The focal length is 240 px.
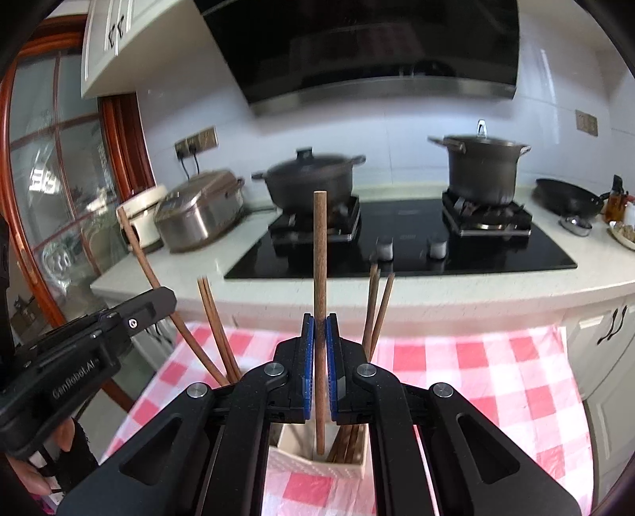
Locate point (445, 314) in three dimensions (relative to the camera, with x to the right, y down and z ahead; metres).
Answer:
(0.200, 0.084, 0.347)

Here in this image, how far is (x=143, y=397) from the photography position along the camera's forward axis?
0.353 m

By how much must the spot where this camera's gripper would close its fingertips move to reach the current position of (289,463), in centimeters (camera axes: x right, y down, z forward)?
(-3.3, 17.5, 6.3)

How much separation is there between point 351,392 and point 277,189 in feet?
1.840

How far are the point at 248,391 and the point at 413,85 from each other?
82.5 centimetres

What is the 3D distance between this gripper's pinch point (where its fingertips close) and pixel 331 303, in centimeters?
26.6

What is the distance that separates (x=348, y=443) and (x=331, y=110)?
0.910 meters

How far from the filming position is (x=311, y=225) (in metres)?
0.601

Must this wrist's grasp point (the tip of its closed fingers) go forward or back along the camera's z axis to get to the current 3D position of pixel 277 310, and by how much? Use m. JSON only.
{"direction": "forward", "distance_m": 0.297}

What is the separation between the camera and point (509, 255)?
0.397m

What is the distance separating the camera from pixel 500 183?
424 millimetres

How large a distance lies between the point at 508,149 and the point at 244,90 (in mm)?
778

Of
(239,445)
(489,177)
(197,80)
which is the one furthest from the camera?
(197,80)

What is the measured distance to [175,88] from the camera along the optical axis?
2.558ft

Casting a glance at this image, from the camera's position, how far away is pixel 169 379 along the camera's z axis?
0.399 meters

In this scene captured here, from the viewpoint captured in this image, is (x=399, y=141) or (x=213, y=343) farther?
(x=399, y=141)

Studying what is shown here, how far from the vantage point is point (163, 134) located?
0.919 m

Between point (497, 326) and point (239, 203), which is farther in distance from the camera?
point (239, 203)

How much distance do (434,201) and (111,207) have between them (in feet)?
5.385

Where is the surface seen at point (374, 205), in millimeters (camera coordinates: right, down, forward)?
(180, -183, 766)

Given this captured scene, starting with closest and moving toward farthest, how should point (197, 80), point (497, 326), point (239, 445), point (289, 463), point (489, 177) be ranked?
1. point (239, 445)
2. point (289, 463)
3. point (497, 326)
4. point (489, 177)
5. point (197, 80)

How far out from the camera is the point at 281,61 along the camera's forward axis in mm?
541

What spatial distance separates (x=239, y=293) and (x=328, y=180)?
0.315m

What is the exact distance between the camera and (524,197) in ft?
2.164

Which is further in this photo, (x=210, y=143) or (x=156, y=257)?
(x=210, y=143)

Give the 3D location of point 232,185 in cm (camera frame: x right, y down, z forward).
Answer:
(-30.8, -27.5, 80.7)

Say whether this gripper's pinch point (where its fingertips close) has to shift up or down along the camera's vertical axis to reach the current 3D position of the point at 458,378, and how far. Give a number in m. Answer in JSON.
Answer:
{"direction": "down", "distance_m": 0.147}
